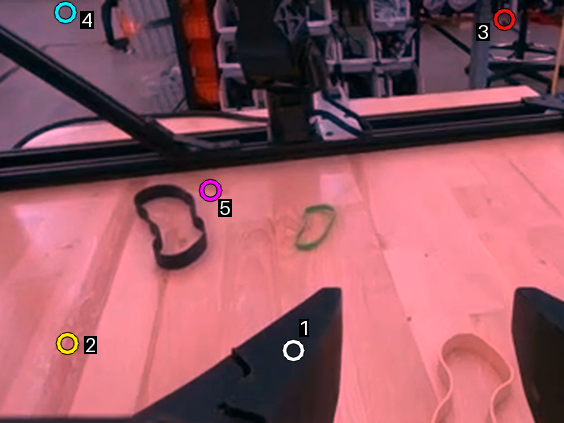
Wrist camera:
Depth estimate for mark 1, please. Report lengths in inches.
3.0 inches
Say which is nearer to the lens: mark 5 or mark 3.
mark 5
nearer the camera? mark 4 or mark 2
mark 2
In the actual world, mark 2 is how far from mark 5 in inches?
9.2 inches
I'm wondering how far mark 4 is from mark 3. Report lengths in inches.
153.6 inches
